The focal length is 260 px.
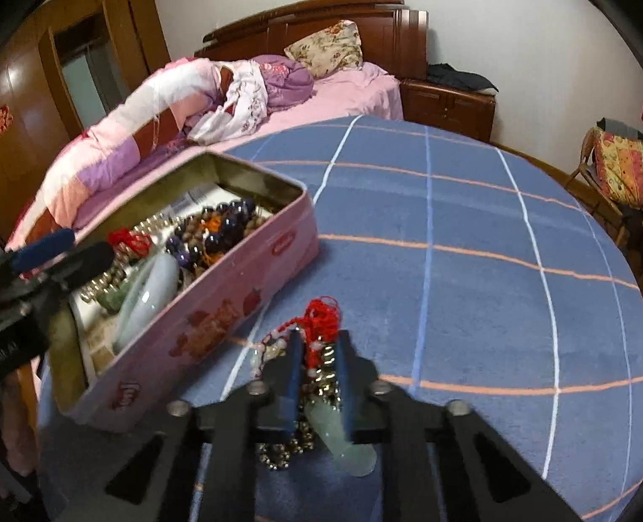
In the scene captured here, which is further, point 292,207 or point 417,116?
point 417,116

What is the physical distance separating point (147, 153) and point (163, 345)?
33.83 inches

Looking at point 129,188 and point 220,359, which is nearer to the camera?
point 220,359

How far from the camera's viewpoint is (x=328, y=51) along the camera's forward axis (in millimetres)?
1100

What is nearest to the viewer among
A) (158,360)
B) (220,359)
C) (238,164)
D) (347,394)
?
(347,394)

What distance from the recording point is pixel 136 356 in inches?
3.66

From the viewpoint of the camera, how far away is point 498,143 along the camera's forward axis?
1.345 metres

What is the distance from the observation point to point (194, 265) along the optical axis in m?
0.150

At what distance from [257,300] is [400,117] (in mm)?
1415

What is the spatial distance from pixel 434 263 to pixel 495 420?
0.339 ft

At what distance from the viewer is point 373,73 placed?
1.142m

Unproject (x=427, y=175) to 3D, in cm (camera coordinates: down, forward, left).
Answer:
(-7.9, 21.3, -9.7)

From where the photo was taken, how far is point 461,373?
0.110 metres

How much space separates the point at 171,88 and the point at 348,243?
87.1cm

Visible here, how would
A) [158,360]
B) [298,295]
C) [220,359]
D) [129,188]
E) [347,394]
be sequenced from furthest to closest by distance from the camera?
[129,188]
[298,295]
[220,359]
[158,360]
[347,394]

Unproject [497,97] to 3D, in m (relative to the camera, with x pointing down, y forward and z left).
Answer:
(-1.079, 1.124, -1.145)

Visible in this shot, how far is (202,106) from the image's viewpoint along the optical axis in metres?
0.733

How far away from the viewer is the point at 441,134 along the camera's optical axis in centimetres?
26.5

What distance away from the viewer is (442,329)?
12.8 cm

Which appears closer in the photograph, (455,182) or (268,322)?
(268,322)

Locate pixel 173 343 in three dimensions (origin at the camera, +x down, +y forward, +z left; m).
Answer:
(0.041, 0.109, 0.074)

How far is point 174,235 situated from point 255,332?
0.378 ft

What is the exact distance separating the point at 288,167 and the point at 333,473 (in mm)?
246
